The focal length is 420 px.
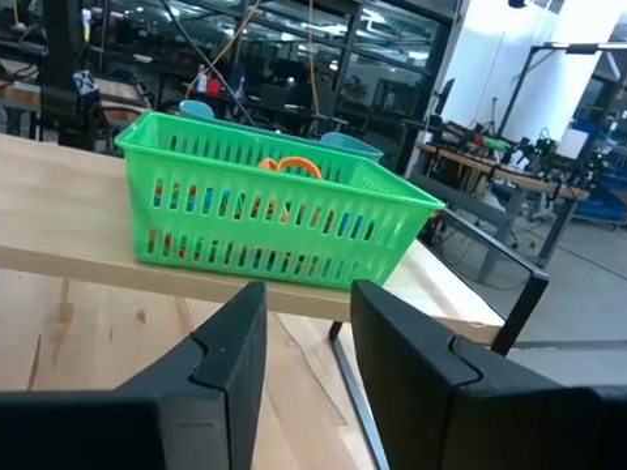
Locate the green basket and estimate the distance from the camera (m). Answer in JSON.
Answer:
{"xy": [268, 214], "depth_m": 0.196}

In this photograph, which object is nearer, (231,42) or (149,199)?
(149,199)

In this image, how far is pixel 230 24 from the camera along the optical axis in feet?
13.79

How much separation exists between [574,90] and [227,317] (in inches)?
182.09

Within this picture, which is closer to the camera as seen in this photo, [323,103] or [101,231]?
[101,231]

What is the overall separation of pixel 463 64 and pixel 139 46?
3.05m

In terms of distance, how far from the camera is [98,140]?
0.69 meters

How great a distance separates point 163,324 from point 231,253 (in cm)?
23.0

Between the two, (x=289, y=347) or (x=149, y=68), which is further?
(x=149, y=68)

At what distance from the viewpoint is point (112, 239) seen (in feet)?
0.70

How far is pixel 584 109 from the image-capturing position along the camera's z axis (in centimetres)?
400.0

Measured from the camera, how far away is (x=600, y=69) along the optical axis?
394.1cm

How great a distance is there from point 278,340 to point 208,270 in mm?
243

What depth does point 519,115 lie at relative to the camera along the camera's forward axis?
4030 millimetres

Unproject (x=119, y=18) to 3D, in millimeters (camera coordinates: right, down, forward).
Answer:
(-1797, -2004, 3776)

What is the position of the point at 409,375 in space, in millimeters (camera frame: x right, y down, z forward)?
(16, 24, 75)

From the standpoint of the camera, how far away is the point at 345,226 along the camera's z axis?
20.5 cm

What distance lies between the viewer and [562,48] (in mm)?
3789
